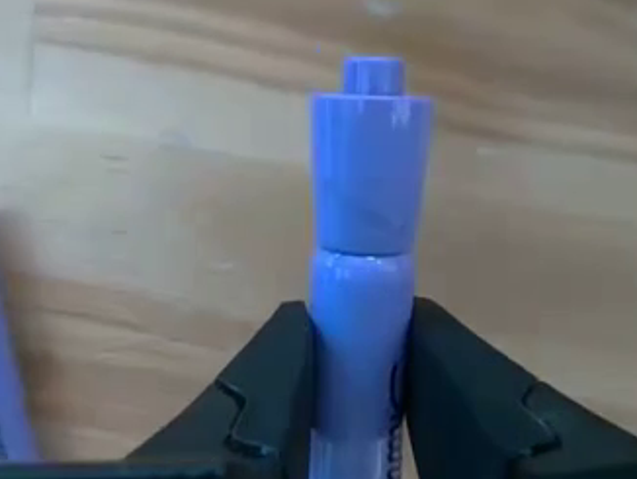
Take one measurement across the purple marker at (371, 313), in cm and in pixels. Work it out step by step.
True size ~ 1.6 cm
Edge pixels: (307, 312), (411, 314)
Size in pixels = sqrt((411 - 307)**2 + (314 - 312)**2) = 104 px
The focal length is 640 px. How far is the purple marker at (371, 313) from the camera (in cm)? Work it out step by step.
Distance from the camera = focal length * true size / size in pixels = 640 * 1.6 / 104 = 9.8 cm
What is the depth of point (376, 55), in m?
0.126
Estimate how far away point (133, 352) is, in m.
0.146
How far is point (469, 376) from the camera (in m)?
0.076
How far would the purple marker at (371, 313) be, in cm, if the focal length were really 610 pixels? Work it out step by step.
Distance from the camera = focal length * true size / size in pixels = 610 * 1.6 / 104 = 9.4 cm
